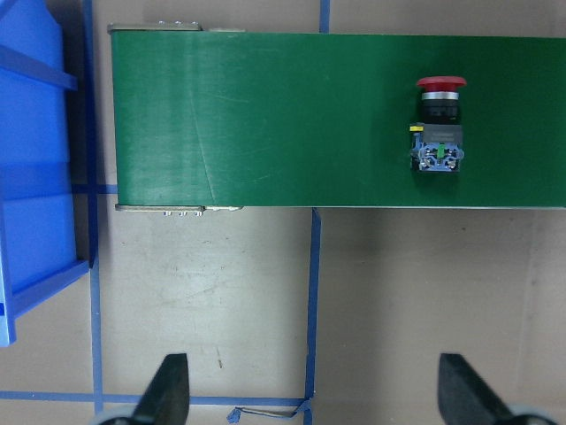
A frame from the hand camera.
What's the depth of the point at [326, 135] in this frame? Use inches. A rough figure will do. 14
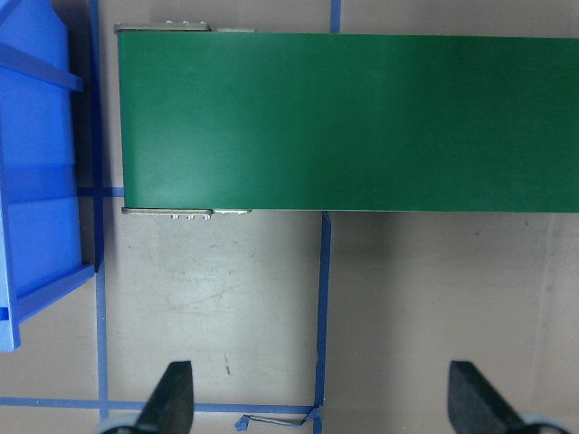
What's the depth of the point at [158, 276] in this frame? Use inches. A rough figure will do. 18
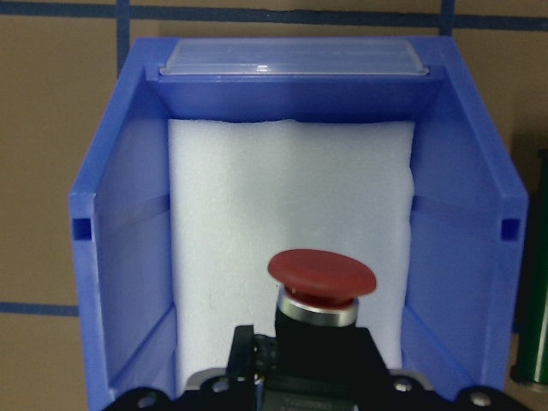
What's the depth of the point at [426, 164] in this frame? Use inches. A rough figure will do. 10
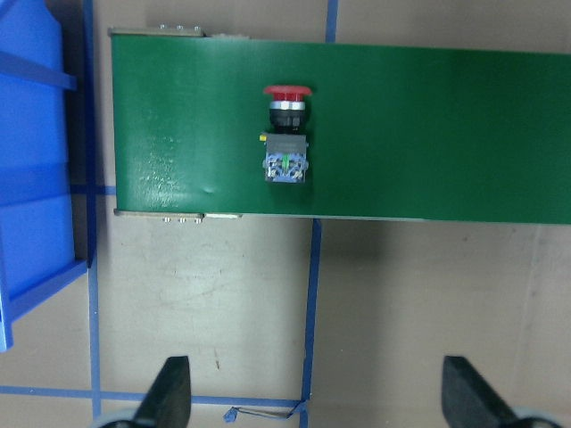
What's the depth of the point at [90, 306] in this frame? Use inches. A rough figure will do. 18
